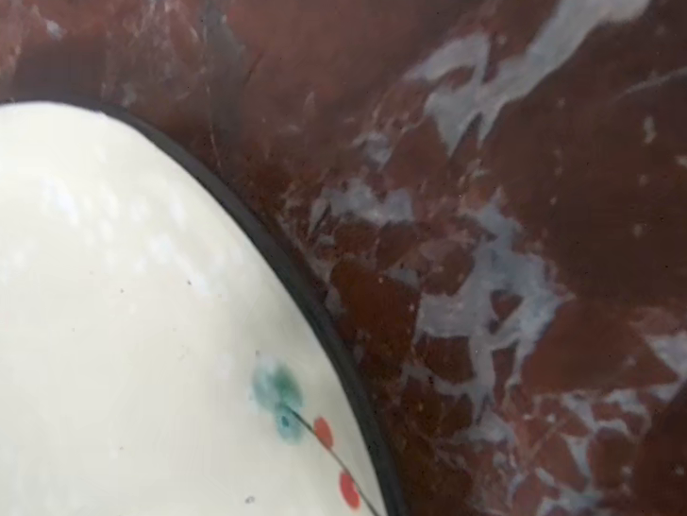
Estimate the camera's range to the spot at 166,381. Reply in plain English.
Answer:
The depth at the spot at 166,381 is 5.4 inches.
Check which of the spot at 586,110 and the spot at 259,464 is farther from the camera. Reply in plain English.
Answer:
Of the spot at 586,110 and the spot at 259,464, the camera is farther from the spot at 259,464.
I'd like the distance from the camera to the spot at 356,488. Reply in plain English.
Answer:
The range from the camera to the spot at 356,488 is 4.2 inches.
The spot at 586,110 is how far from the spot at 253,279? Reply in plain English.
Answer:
Going straight from the spot at 253,279 to the spot at 586,110 covers 2.4 inches.
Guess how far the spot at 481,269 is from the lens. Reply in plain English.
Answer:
In this image, the depth of the spot at 481,269 is roughly 4.5 inches.
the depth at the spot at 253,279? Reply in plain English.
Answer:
The distance from the camera to the spot at 253,279 comes out to 4.5 inches.
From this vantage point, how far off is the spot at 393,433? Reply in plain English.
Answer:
The picture puts the spot at 393,433 at a depth of 4.8 inches.
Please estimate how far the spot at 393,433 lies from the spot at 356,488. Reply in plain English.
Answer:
The estimated distance from the spot at 356,488 to the spot at 393,433 is 0.7 inches.
